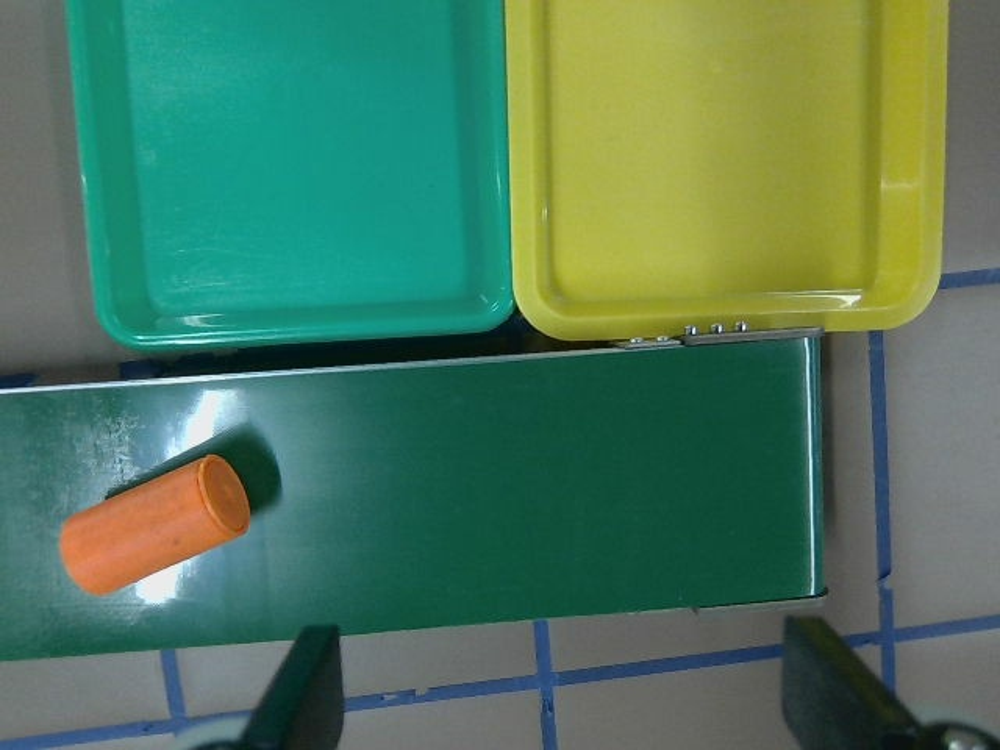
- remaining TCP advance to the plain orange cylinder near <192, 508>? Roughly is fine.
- 8 inches.
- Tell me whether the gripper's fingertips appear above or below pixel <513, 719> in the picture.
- Above.
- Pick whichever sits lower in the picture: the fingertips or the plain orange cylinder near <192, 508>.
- The fingertips.
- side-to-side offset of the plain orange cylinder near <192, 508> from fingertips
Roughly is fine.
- Left by 7 inches.
